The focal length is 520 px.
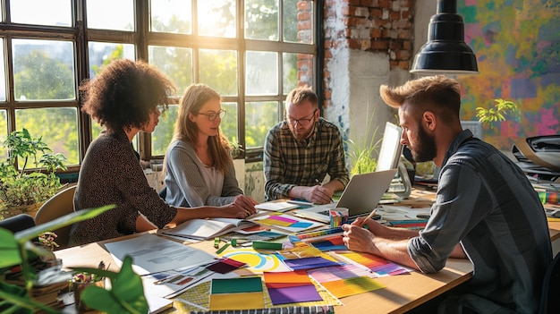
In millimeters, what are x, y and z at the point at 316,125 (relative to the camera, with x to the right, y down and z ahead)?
(239, -206, 3443)

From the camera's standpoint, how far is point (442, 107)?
190 centimetres

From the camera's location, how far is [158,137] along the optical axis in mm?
3662

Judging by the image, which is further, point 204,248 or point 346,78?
point 346,78

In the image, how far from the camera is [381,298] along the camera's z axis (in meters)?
1.45

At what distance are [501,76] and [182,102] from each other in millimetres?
2703

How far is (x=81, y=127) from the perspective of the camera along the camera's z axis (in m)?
3.26

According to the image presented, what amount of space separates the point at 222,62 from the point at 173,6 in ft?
1.82

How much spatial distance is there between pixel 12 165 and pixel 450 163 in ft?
7.79

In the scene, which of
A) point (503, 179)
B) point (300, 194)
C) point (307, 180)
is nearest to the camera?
point (503, 179)

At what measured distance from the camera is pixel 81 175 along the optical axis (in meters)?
2.19

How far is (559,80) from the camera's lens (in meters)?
3.90

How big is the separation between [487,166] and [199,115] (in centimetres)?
162

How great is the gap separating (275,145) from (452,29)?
1273mm

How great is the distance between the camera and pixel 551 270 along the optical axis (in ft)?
5.21

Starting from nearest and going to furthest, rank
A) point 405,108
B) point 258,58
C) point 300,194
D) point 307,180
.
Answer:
1. point 405,108
2. point 300,194
3. point 307,180
4. point 258,58

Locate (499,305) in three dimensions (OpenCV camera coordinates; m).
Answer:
(0.70, 0.47, 1.67)

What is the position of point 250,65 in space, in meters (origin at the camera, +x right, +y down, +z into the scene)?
(-0.23, -0.73, 4.15)

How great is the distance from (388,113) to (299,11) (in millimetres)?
1217

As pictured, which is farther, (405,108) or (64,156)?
(64,156)

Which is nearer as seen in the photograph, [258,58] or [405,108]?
[405,108]

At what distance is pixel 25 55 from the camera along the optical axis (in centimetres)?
302

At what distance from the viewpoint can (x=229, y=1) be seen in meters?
3.94
